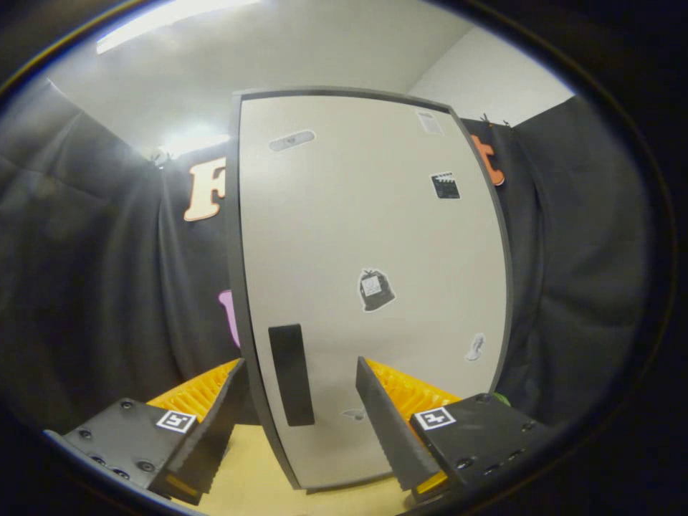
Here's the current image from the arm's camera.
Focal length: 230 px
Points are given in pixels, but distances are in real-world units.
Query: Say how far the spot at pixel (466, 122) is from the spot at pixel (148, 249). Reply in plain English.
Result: Straight-line distance, the spot at pixel (466, 122) to the spot at pixel (148, 249): 143.5 cm.
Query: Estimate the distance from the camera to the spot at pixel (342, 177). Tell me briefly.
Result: The depth of the spot at pixel (342, 177) is 23.5 cm.
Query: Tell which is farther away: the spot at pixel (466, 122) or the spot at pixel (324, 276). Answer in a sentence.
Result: Comparing the spot at pixel (324, 276) and the spot at pixel (466, 122), the more distant object is the spot at pixel (466, 122).
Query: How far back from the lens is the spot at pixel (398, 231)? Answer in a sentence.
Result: Along the camera's viewing axis, the spot at pixel (398, 231) is 23.8 cm out.
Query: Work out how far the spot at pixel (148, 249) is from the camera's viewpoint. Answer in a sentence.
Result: In this image, the depth of the spot at pixel (148, 249) is roughly 64.3 cm.
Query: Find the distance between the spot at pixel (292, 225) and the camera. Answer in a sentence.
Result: From the viewpoint of this photo, the spot at pixel (292, 225) is 21.7 cm away.
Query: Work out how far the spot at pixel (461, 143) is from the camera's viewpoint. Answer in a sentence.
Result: Relative to the camera, the spot at pixel (461, 143) sits at a depth of 28.0 cm.
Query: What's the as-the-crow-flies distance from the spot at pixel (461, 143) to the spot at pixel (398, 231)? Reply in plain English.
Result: Straight-line distance, the spot at pixel (461, 143) to the spot at pixel (398, 231): 21.1 cm.
